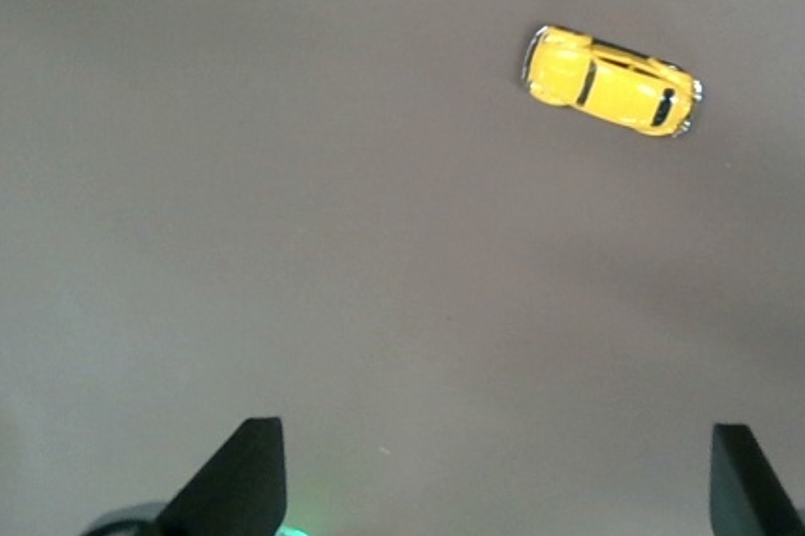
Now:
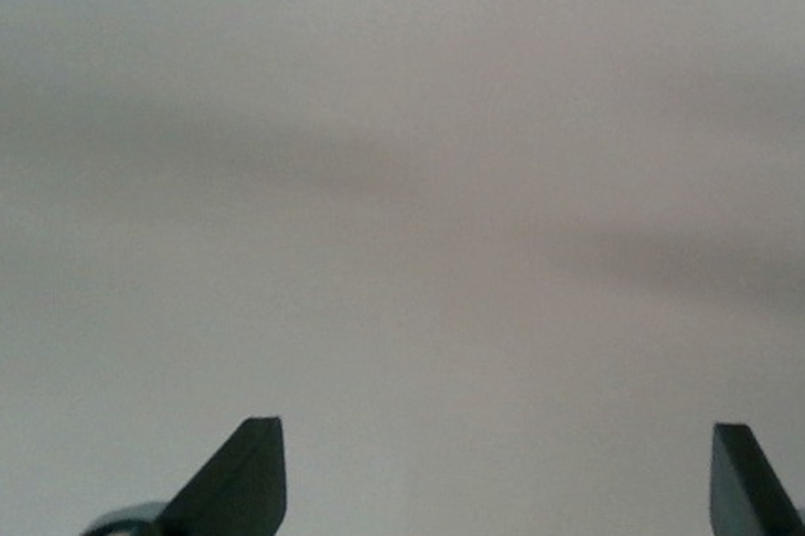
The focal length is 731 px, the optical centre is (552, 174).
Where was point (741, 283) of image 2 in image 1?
[726, 157]
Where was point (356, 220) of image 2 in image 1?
[432, 28]
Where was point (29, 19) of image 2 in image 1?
out of view
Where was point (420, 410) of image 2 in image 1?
[435, 207]
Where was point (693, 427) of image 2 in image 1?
[654, 271]
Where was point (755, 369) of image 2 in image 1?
[716, 232]
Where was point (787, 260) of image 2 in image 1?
[766, 147]
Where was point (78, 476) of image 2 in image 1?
[113, 202]
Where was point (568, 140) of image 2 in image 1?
[626, 4]
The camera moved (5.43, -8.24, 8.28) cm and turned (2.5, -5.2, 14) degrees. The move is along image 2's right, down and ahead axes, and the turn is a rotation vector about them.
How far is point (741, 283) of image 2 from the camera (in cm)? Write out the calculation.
In image 1: (726, 157)
Lens distortion: small
With the camera's turn undone = (726, 157) rotated by (-2.5, 5.2, -14) degrees = (791, 138)
Disparity in y = 138 - 283 = -145 px
Pixels from centre = 138 - 174 = -36 px
Depth = (focal length * move down - pixels from centre * move ahead) / disparity = (731 * (-8.24) - (-36) * 8.28) / (-145) = (-6023.44 - (-298.08)) / (-145) = -5725.36 / (-145) = 39.5 cm
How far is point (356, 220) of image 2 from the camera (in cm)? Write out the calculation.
In image 1: (432, 28)
Lens distortion: small
With the camera's turn undone = (432, 28) rotated by (-2.5, 5.2, -14) degrees = (472, 87)
Disparity in y = 87 - 220 = -133 px
Pixels from centre = 87 - 174 = -87 px
Depth = (focal length * move down - pixels from centre * move ahead) / disparity = (731 * (-8.24) - (-87) * 8.28) / (-133) = (-6023.44 - (-720.36)) / (-133) = -5303.08 / (-133) = 39.9 cm
